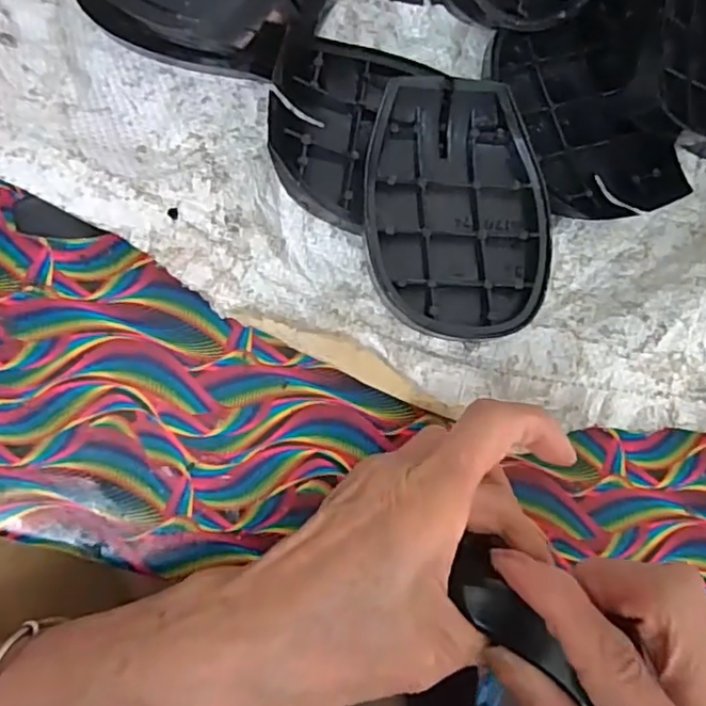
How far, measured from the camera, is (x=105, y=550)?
301mm

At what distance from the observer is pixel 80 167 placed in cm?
29.4

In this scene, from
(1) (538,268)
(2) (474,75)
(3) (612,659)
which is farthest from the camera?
(2) (474,75)

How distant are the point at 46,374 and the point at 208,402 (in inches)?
3.00

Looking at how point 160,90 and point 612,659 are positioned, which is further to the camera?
point 160,90

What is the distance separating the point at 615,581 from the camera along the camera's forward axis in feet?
0.710

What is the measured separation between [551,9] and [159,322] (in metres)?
0.242

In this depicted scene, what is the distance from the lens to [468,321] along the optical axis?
0.302m

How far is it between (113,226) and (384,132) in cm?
13.4

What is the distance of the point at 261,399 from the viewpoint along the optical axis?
0.313 meters

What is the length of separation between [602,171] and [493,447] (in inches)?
7.63

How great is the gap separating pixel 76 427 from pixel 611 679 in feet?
0.799

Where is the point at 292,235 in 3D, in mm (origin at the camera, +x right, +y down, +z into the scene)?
(-30, -62, 321)

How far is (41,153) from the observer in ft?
0.961

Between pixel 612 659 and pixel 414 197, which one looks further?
pixel 414 197

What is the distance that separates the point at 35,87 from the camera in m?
0.306

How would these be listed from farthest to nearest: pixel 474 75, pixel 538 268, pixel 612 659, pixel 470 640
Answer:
1. pixel 474 75
2. pixel 538 268
3. pixel 470 640
4. pixel 612 659

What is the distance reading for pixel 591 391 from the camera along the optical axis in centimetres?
31.0

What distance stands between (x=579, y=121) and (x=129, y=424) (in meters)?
0.279

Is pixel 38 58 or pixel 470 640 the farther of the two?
pixel 38 58

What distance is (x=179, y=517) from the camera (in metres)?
0.304

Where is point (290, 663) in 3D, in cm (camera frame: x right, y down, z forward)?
(-1.9, 9.7, 21.1)

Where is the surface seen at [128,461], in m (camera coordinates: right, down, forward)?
(-0.104, 0.048, 0.305)
